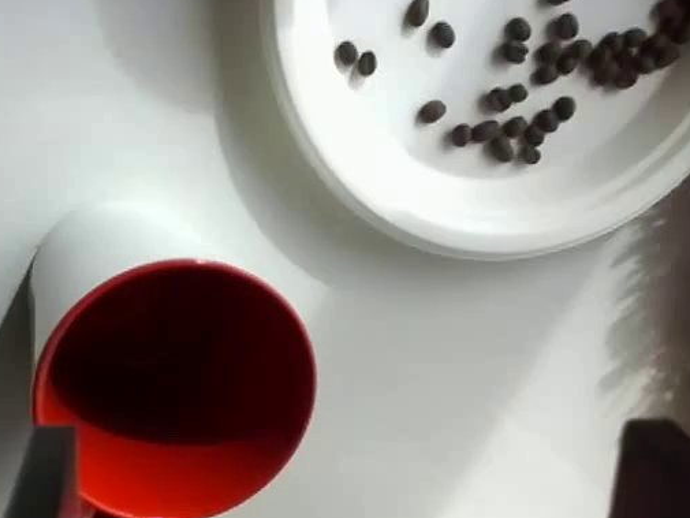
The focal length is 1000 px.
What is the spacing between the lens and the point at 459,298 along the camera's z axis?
0.451 m

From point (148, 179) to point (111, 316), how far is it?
0.180 feet

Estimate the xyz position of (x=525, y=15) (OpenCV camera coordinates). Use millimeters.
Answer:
(68, -95, 421)

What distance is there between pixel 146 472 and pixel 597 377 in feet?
0.812

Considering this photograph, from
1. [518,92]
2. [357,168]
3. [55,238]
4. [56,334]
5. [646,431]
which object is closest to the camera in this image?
[646,431]

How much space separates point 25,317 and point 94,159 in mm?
69

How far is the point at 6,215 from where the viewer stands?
1.199ft

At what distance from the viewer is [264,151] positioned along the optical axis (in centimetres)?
39.8

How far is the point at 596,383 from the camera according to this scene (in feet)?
1.620

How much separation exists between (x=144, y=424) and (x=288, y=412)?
0.222ft

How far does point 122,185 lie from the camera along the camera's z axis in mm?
380

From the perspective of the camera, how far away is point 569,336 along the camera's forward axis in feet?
1.572

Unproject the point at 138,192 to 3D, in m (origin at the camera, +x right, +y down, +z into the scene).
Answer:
(-0.080, -0.026, 0.383)

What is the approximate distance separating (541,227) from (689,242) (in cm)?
8.9

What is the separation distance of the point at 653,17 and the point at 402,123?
11.2cm

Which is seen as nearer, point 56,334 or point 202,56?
point 56,334

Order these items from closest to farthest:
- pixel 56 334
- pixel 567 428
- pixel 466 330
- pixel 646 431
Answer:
pixel 646 431, pixel 56 334, pixel 466 330, pixel 567 428

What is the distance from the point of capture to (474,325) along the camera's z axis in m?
0.459

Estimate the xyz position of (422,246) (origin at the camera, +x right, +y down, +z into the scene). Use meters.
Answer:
(0.030, -0.004, 0.417)

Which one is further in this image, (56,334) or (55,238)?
(55,238)

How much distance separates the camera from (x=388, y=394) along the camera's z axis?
1.485ft

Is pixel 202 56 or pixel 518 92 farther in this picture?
pixel 518 92

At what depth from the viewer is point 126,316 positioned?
380 mm
